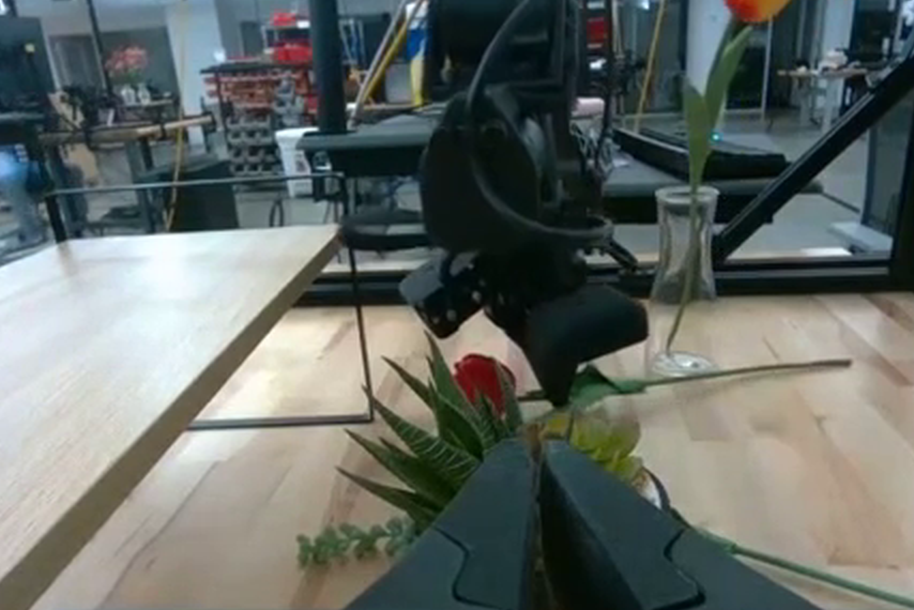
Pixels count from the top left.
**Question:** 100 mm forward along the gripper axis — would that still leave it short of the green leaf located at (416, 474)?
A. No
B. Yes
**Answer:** B

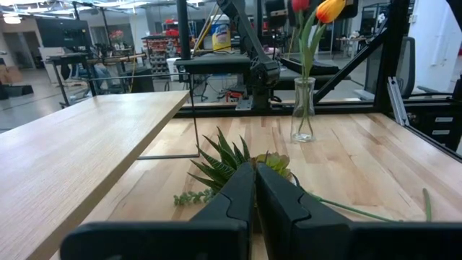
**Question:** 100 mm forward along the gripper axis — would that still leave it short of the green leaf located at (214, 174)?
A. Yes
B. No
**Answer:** A

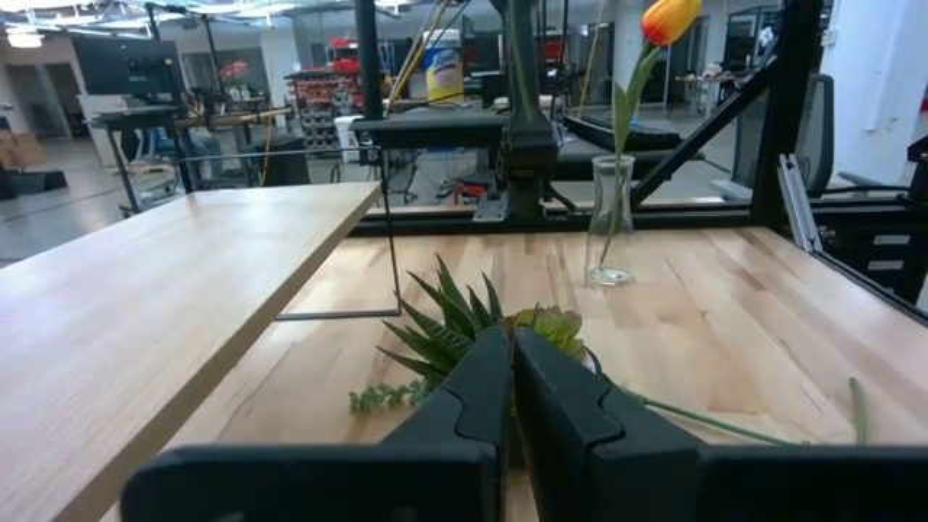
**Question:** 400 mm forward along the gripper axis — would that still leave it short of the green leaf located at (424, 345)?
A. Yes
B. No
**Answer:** B

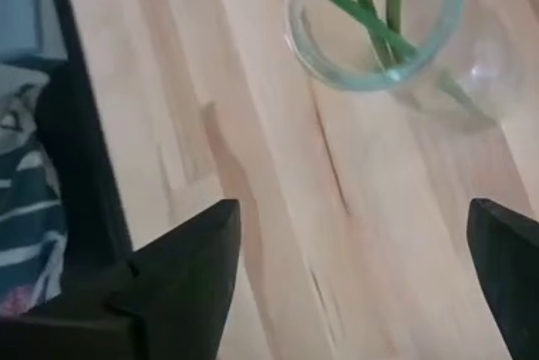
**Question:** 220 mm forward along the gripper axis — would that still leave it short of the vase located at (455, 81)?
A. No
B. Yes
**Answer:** A

